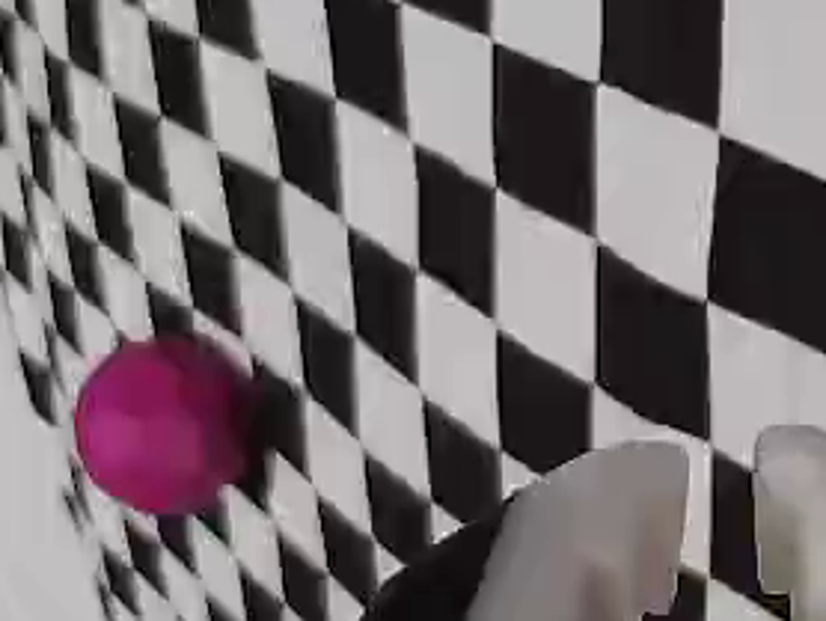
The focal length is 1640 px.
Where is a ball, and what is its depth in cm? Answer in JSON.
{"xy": [161, 417], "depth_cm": 27.8}
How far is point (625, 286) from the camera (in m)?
0.193
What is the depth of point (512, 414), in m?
0.221
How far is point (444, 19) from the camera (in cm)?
20.8
